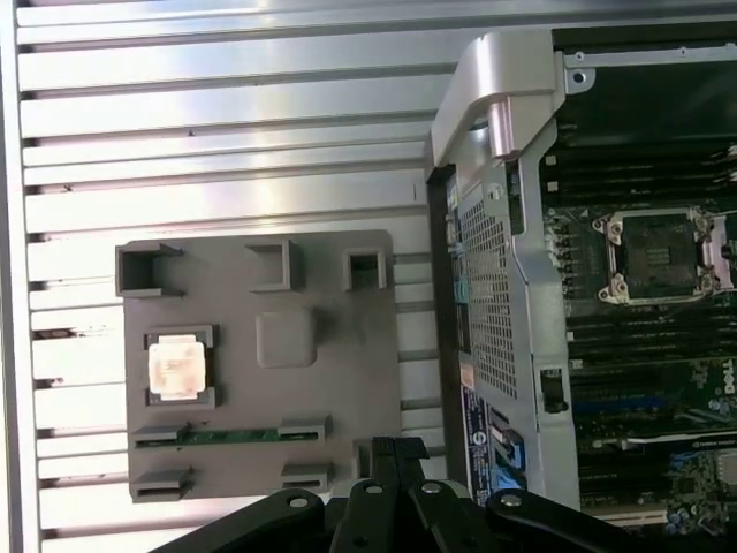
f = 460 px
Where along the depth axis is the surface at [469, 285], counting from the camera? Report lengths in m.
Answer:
0.314 m.
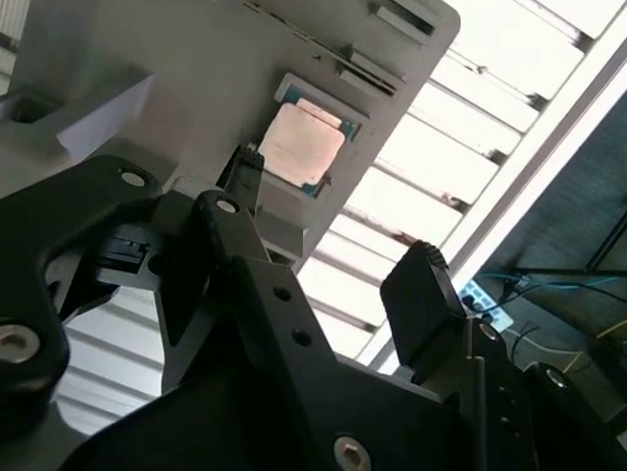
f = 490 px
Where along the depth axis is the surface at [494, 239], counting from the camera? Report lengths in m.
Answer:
0.346 m.
